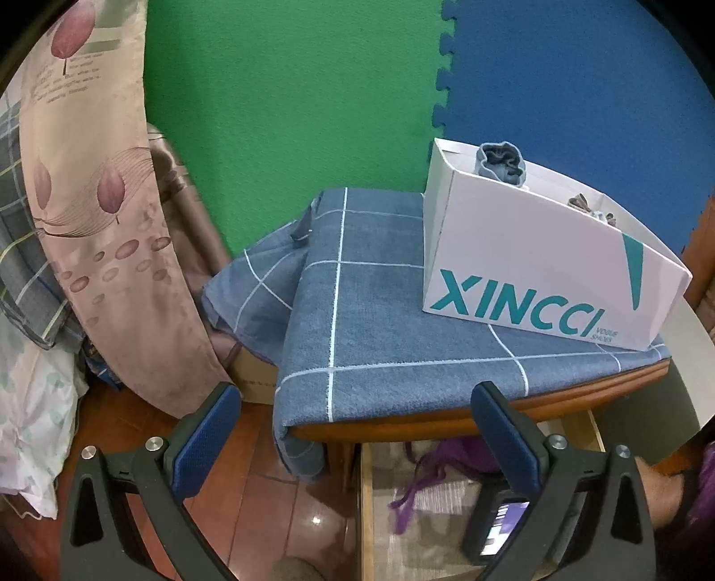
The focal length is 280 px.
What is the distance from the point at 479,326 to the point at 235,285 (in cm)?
40.6

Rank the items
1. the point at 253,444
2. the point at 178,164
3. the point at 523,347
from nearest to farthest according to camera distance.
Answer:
the point at 523,347
the point at 178,164
the point at 253,444

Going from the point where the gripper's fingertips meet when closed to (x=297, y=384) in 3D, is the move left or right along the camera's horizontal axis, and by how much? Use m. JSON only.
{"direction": "left", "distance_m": 0.036}

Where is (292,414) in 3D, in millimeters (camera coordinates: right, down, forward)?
(-37, 65, 150)

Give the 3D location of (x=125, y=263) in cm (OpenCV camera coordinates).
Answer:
(-42.2, -7.3, 37.0)

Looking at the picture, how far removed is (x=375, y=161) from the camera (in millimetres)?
470

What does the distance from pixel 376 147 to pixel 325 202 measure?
17.3 cm

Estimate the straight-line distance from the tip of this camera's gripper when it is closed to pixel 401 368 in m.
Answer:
0.05

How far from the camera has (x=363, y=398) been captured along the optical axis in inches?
5.93

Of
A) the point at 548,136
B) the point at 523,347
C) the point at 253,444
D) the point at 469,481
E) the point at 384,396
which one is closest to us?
the point at 384,396

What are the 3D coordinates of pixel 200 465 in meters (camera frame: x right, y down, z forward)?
(-0.052, 0.054, 0.070)

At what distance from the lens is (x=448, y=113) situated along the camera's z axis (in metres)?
0.39

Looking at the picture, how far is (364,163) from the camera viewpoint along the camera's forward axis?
473mm

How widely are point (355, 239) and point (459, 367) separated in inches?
7.45

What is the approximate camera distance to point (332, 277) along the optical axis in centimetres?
24.7

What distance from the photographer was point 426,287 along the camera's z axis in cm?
20.9

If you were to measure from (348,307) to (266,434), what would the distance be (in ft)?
1.74

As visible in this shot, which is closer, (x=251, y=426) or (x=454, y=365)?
(x=454, y=365)

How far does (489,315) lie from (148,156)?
0.56 metres

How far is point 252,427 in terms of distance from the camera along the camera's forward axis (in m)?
0.60

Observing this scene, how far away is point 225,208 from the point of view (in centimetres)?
53.4

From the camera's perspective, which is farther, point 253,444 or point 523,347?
point 253,444

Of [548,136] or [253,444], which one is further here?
[253,444]

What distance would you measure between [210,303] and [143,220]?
8.30 inches

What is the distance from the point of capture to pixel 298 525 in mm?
433

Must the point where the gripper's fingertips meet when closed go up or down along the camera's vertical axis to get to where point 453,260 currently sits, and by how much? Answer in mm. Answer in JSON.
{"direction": "up", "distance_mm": 65}

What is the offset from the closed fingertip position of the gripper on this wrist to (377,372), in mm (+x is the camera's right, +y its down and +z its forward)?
(13, 7, 35)
